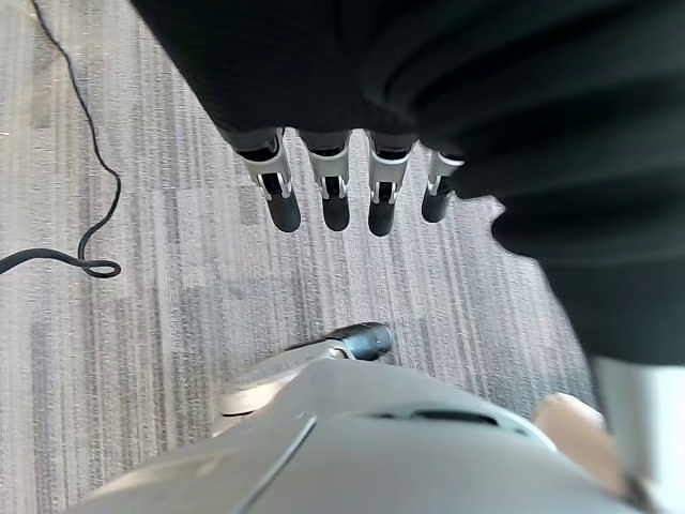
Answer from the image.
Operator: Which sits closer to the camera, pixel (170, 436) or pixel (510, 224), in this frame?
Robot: pixel (510, 224)
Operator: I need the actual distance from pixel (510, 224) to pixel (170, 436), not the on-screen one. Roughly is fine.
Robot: about 61 cm
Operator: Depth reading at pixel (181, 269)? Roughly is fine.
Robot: about 55 cm
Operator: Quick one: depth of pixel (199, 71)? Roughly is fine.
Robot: about 7 cm
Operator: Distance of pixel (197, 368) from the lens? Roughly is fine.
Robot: about 53 cm
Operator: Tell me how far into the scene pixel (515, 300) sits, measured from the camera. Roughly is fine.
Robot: about 62 cm
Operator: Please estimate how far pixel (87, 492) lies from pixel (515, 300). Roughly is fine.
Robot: about 77 cm
